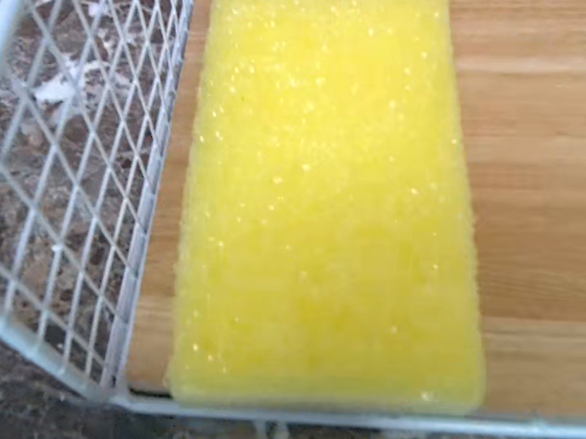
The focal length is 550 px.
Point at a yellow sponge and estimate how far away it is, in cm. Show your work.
Position in the image: (331, 191)
Edges: (186, 185), (471, 197)
Apparent span = √((471 - 186)² + (197 - 185)²) = 285 px
Real span ≈ 7.0 cm
Depth = focal length · real span / apparent span = 550 · 7.0 / 285 = 13.5 cm
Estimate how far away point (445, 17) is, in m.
0.156
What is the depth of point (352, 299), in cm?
12.4
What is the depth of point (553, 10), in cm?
18.0
